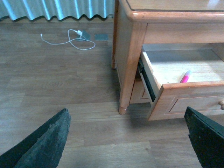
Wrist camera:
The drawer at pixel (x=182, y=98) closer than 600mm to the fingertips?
Yes
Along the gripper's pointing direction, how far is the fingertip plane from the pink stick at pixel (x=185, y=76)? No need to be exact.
0.33m
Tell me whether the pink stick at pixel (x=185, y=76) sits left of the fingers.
No
